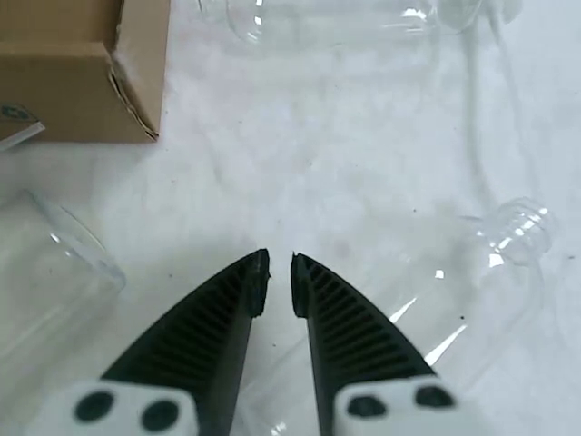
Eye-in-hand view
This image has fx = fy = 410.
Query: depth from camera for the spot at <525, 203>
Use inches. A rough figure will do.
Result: About 8 in
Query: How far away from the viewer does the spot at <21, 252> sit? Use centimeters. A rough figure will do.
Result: About 17 cm
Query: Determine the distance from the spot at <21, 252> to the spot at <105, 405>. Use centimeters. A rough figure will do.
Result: About 13 cm
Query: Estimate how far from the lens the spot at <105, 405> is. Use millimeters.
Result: About 72 mm
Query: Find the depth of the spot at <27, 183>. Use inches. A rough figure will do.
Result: About 7 in
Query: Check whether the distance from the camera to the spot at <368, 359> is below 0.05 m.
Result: No
